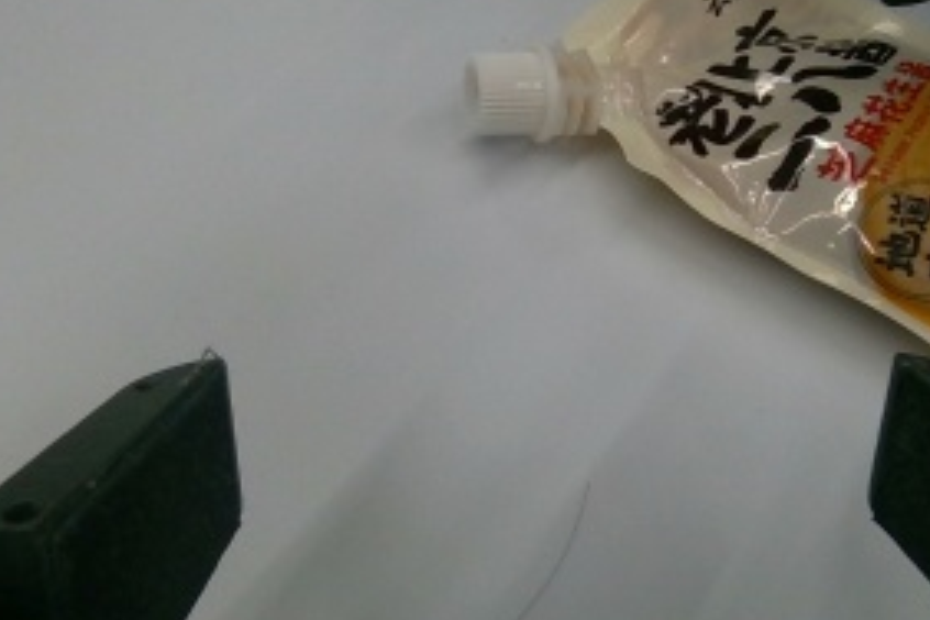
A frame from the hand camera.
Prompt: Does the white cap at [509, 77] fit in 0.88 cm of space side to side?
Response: no

